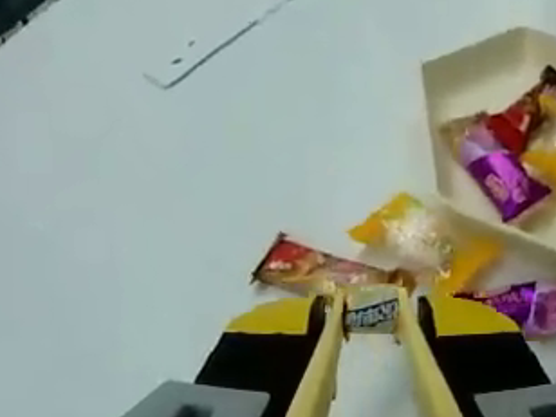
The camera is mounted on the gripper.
Prompt: Quick sanity check: the spot at column 176, row 352 more than 0.5 meters out from the camera?
A) No B) Yes
Response: A)

Prompt: Looking at this photo, what's the depth of the white tabletop seen at column 85, row 176?
A) 0.07 meters B) 0.32 meters C) 0.15 meters
Response: B)

Prompt: Find the distance between the spot at column 361, row 22 and the camera.
A) 0.35 meters B) 0.58 meters C) 0.98 meters
Response: A)

